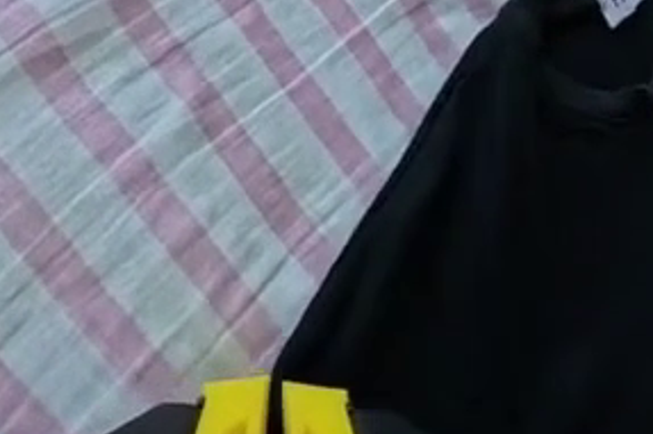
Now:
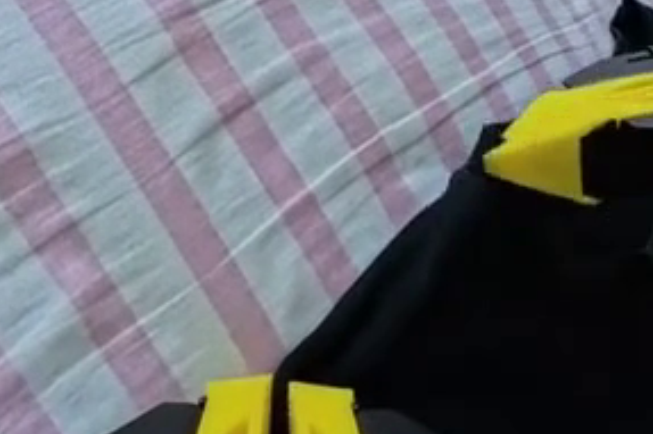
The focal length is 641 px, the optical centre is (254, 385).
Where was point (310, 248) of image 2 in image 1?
[362, 77]
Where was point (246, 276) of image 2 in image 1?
[320, 90]
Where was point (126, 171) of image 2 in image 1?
[218, 7]
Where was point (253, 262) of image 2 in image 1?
[324, 80]
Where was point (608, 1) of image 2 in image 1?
out of view
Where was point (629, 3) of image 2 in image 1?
out of view
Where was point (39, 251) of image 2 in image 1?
[156, 65]
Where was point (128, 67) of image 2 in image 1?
out of view
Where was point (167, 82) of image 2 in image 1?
out of view
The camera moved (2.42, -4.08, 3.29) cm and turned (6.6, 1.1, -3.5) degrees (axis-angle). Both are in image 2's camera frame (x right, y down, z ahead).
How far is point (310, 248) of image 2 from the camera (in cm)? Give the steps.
Match in image 1: (362, 77)
Lens distortion: too large to triangulate
Depth ≈ 17.8 cm
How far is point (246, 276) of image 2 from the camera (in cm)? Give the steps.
Match in image 1: (320, 90)
Lens distortion: too large to triangulate
Depth ≈ 16.9 cm
